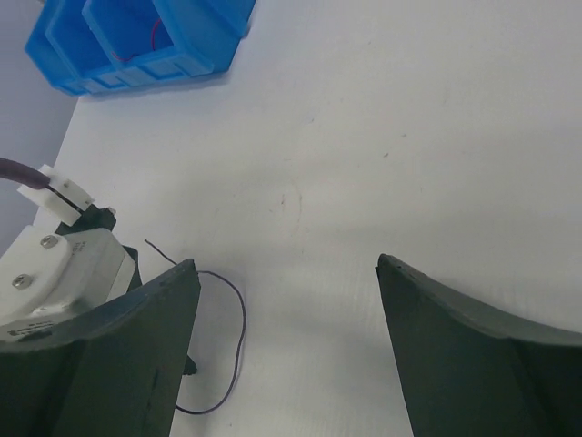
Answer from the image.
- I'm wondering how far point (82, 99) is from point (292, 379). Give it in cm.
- 71 centimeters
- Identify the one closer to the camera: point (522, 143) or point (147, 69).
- Point (522, 143)
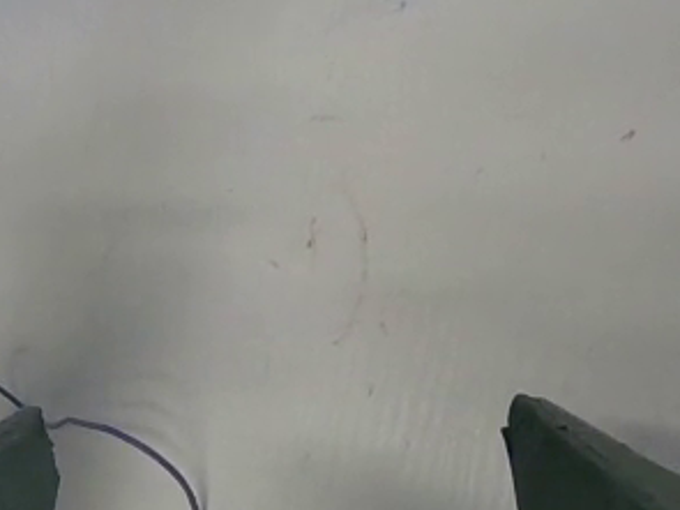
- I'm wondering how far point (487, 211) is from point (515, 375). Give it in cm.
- 4 centimeters
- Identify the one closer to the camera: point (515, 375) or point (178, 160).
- Point (515, 375)
